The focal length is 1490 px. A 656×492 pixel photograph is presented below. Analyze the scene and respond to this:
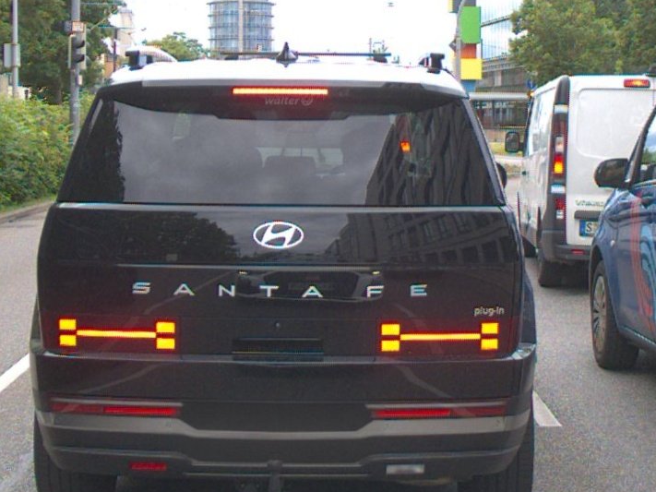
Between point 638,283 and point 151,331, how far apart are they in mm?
4447

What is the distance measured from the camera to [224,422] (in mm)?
4827

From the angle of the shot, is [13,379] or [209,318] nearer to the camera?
[209,318]

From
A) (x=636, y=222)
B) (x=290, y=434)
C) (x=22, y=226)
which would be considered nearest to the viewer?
(x=290, y=434)

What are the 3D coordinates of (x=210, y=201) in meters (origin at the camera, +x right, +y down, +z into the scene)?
(-0.39, -0.14, 4.90)

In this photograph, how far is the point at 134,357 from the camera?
4911mm

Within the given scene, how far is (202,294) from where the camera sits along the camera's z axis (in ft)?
15.7

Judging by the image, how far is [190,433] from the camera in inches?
193

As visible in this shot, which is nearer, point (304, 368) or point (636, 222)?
point (304, 368)

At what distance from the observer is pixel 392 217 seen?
4.84 m

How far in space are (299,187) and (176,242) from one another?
0.44 meters

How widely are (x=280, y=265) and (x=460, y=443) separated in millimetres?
821

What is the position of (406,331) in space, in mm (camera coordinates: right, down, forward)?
(259, 269, 4967)

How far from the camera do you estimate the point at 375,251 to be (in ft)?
15.6

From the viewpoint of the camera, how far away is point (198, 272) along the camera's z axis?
4939 millimetres

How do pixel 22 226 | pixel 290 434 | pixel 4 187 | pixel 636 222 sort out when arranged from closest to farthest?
pixel 290 434
pixel 636 222
pixel 22 226
pixel 4 187

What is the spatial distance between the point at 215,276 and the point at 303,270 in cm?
29

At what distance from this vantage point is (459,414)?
195 inches

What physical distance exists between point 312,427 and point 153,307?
0.63 metres

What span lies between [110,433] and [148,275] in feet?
1.61

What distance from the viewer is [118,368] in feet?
16.0

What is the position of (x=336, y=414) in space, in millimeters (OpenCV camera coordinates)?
(28, 522, 4928)
